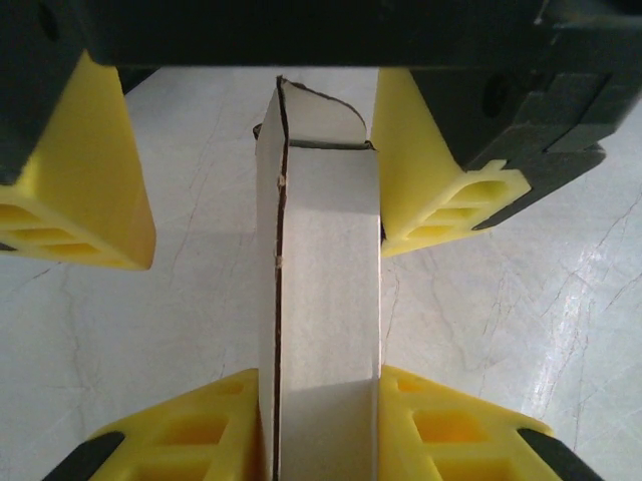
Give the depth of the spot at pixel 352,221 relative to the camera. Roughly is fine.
Close to 3 inches.
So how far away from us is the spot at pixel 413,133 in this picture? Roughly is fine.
Estimated at 3 inches.
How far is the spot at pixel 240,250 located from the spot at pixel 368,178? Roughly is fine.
Just about 6 inches.
